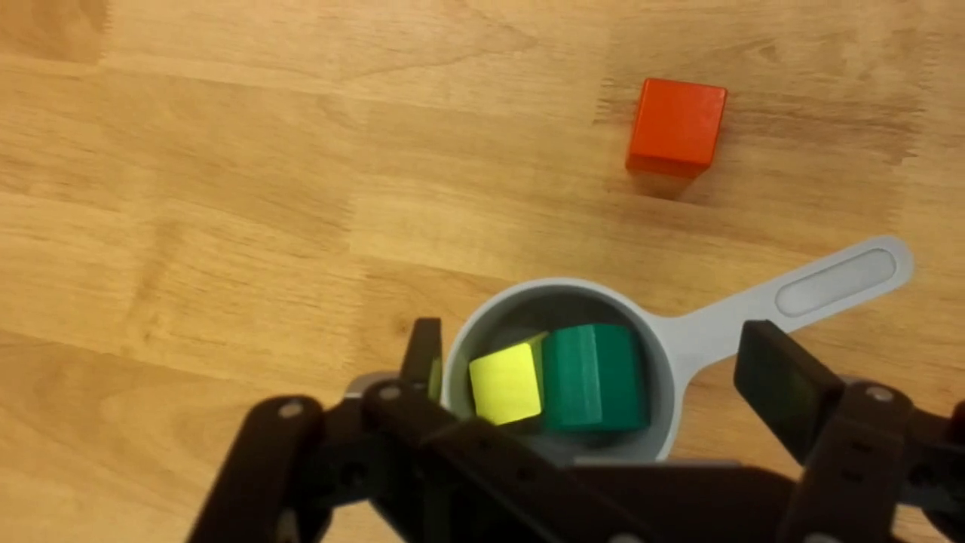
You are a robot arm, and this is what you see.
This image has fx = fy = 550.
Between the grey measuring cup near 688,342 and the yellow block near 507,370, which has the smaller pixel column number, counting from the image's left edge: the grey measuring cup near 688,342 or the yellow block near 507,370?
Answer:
the yellow block
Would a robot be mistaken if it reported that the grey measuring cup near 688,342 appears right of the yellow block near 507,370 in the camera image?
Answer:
no
